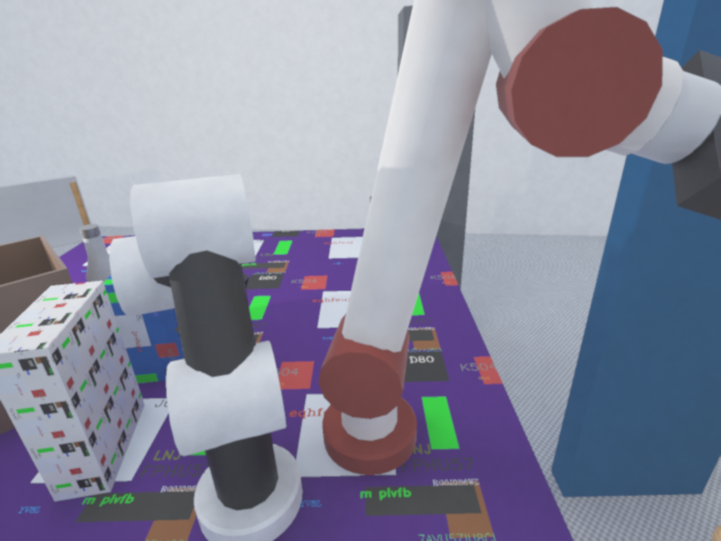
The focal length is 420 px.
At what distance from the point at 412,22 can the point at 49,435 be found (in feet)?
1.89

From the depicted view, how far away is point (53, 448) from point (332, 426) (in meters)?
0.33

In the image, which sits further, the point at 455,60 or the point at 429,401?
the point at 429,401

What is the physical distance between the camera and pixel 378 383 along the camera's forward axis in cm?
48.1

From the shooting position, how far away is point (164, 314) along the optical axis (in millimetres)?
664

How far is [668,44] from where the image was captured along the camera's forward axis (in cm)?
83.6

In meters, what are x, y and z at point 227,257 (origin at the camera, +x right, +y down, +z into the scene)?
(-0.131, -0.013, 0.415)

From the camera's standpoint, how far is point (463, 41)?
33.4 cm

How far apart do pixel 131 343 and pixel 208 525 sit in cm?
34.5

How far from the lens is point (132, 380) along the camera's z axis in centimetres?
62.9

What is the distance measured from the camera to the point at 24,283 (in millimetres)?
587

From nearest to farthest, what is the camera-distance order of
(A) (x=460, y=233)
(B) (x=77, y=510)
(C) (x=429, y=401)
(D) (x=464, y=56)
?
(D) (x=464, y=56)
(B) (x=77, y=510)
(C) (x=429, y=401)
(A) (x=460, y=233)

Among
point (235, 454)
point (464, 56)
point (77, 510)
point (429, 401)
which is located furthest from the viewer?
point (429, 401)

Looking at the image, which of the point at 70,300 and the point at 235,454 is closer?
the point at 235,454

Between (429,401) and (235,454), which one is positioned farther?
(429,401)

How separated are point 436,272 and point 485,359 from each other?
349 millimetres

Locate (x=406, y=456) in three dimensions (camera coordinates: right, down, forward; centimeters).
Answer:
(6.1, 24.4, 55.0)

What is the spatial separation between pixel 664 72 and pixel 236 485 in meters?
0.54

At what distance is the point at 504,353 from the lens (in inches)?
80.39

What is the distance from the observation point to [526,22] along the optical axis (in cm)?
31.1

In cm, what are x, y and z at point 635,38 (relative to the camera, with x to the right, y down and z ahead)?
(18.5, -15.6, 28.2)

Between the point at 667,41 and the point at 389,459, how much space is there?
37.58 inches

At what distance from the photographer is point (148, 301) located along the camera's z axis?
0.48 metres
